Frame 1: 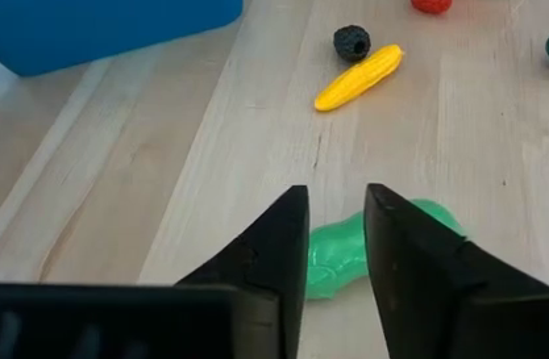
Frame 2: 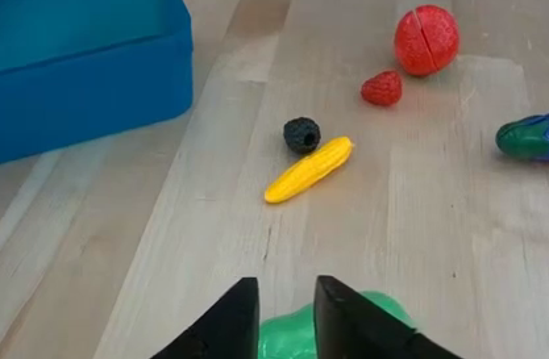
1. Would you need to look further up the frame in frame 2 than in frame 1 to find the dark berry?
No.
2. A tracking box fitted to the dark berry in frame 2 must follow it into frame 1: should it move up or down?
Up.
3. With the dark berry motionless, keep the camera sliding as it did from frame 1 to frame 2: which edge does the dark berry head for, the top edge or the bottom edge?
The bottom edge.
